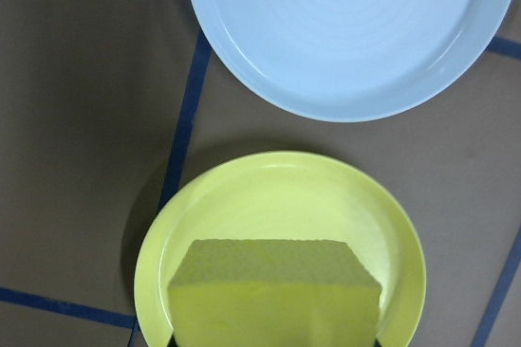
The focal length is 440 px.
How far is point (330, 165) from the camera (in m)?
0.288
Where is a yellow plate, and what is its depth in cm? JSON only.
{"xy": [281, 191], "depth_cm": 29.6}
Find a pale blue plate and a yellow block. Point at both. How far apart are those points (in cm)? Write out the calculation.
Pale blue plate: pixel (346, 25), depth ≈ 27.5 cm
Yellow block: pixel (275, 318), depth ≈ 12.6 cm
Offset in the image plane ≈ 14.7 cm
Depth offset = 27.5 − 12.6 = 14.9 cm
Total distance = √(offset in the image plane² + depth offset²) = √(14.7² + 14.9²) = 20.9 cm
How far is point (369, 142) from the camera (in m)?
0.296
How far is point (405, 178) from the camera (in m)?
0.303
